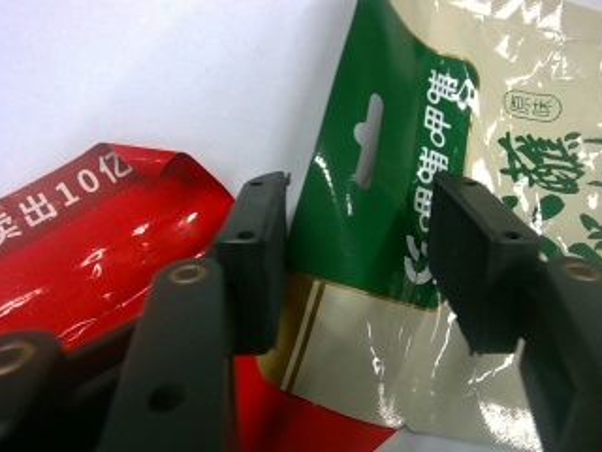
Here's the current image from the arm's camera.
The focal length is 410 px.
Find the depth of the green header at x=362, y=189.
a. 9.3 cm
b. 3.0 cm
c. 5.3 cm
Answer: a
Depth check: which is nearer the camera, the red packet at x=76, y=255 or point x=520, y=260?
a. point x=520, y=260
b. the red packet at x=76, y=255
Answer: a
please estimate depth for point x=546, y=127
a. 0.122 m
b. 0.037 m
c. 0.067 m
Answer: a
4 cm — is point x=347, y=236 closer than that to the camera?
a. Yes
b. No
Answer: b
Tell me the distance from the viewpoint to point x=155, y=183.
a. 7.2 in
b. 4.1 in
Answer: b
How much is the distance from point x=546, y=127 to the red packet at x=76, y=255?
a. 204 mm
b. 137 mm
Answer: b
